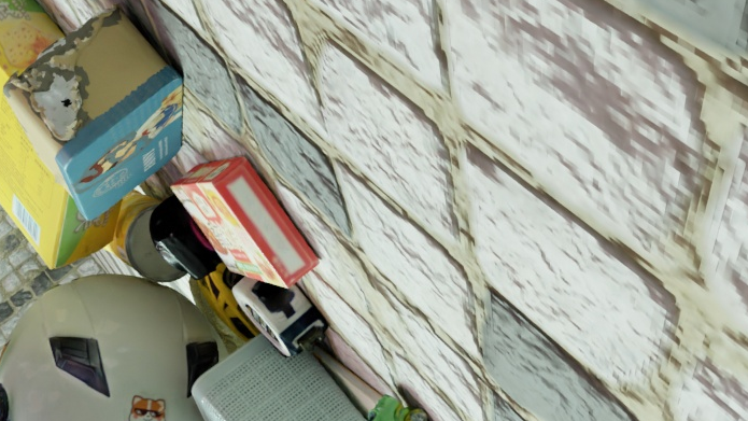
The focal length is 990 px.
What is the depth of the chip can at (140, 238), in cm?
94.5
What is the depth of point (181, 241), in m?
0.693
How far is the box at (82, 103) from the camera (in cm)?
61.6
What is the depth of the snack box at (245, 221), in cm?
61.5
